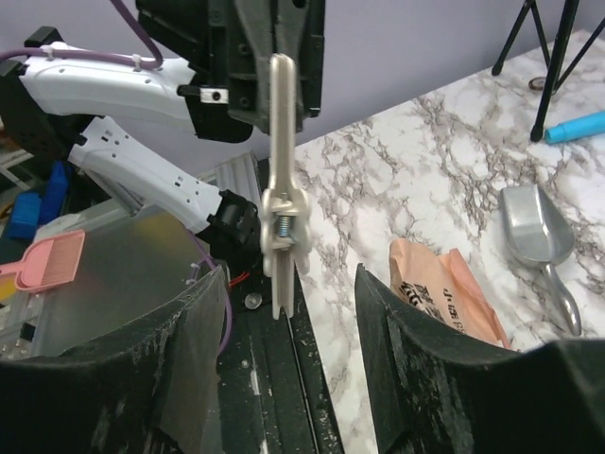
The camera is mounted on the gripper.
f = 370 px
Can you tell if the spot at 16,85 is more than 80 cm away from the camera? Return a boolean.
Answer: false
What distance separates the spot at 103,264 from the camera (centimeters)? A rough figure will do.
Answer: 78 cm
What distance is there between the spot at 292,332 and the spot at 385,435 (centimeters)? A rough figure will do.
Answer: 48 cm
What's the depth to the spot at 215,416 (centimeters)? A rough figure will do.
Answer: 52 cm
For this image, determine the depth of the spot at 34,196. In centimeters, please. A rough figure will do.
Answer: 219 cm
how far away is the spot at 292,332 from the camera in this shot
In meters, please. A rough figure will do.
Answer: 0.57 m
